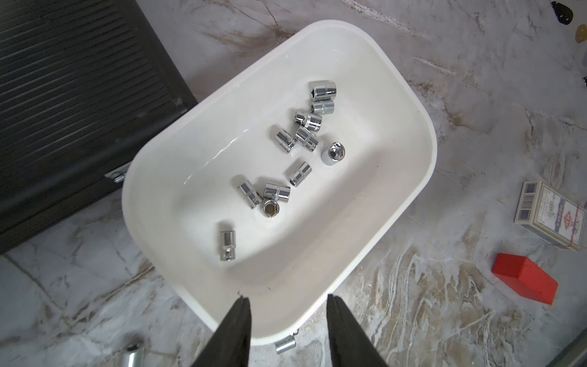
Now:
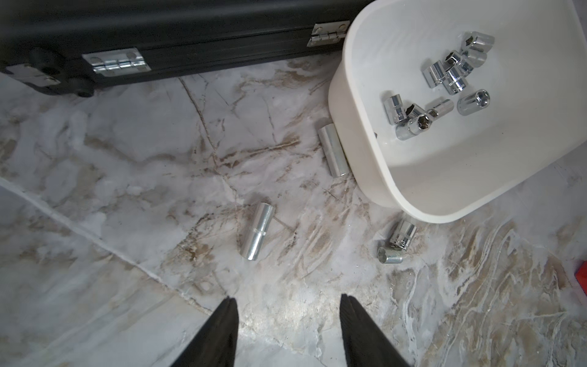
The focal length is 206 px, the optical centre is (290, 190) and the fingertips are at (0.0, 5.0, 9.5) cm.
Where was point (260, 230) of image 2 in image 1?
out of view
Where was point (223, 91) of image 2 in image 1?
[57, 246]
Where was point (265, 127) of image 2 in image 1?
[115, 265]
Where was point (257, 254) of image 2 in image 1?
out of view
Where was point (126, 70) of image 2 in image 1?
out of view
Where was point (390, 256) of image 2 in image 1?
[280, 347]
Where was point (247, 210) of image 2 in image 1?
[117, 358]
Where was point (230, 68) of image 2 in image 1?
[59, 222]
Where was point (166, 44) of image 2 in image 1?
out of view
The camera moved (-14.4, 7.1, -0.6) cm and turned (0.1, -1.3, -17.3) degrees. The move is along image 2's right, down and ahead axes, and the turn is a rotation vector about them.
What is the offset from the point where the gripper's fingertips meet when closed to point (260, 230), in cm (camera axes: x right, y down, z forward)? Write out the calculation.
Same point in image 1: out of view, so can't triangulate
Depth by eye ≈ 18.0 cm
Right of the camera ≈ -2.6 cm
Down from the camera ≈ 3.2 cm
From the fingertips = (right, down, depth) - fingertips = (-2.6, 3.2, 18.0) - (0.0, 5.0, 9.5) = (-2.6, -1.8, 8.5) cm
Would closing now pinch that exact spot? no
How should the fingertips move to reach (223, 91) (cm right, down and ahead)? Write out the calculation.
Same point in image 1: (57, 246)
Lens distortion: small
Without the rotation = (57, 246) rotated by (-0.1, 1.3, 17.3) degrees = (61, 176)
Parallax in x = 61 - 223 = -162 px
Pixels from centre = 61 - 290 = -229 px
Depth = (focal length × move right - pixels from centre × move ahead) / parallax = (206 × (-14.4) - (-229) × (-0.6)) / (-162) = (-2966.4 - 137.4) / (-162) = -3103.8 / (-162) = 19.2 cm
Right of the camera ≈ -6.2 cm
Down from the camera ≈ -8.7 cm
From the fingertips = (right, down, depth) - fingertips = (-6.2, -8.7, 19.2) - (0.0, 5.0, 9.5) = (-6.2, -13.7, 9.7) cm
Would closing now pinch that exact spot? no
